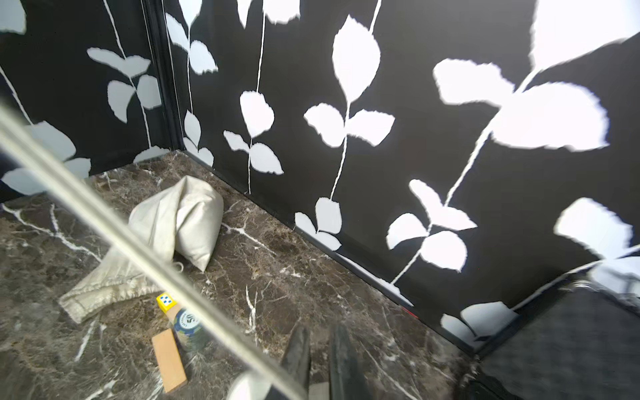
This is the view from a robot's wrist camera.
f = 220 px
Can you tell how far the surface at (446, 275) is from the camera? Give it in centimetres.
42.8 cm
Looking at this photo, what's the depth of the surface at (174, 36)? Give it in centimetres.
53.0 cm
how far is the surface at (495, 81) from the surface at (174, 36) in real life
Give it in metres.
0.655 m
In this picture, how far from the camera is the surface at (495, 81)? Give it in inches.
11.0 in
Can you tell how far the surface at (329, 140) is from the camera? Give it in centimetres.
43.8 cm
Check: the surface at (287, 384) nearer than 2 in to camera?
Nope
